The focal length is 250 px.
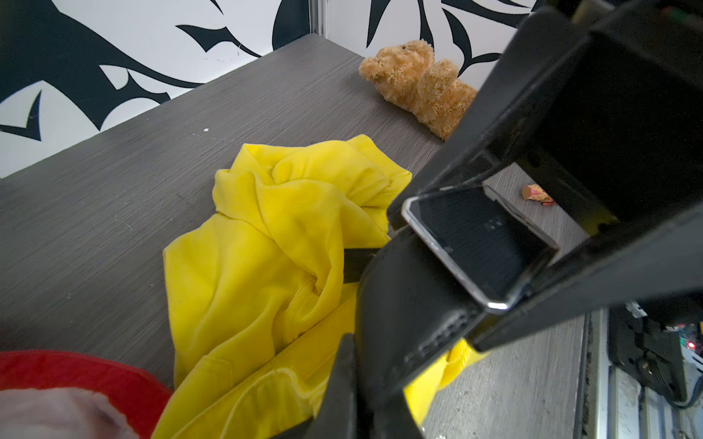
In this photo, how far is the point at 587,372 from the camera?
0.28 metres

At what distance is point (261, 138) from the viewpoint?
0.42 meters

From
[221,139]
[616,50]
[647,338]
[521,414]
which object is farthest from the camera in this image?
[221,139]

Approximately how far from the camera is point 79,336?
237 mm

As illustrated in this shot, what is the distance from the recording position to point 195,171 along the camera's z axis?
36.4 centimetres

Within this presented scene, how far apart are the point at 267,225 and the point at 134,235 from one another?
204mm

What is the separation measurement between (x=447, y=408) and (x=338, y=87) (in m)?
0.53

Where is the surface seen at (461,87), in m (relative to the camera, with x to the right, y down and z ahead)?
(0.166, -0.187, 0.397)

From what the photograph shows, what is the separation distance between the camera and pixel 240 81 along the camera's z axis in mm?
504

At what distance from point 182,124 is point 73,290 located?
0.27m

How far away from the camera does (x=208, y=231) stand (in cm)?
23.2

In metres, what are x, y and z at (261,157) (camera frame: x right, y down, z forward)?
(-0.110, -0.057, 0.280)

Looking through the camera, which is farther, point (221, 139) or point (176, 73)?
point (176, 73)

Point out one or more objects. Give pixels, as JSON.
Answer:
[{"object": "black belt", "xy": [403, 296]}]

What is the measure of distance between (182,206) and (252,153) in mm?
137

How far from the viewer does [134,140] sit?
1.264 feet

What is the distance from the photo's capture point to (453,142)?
0.08 meters

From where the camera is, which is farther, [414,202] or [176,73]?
[176,73]
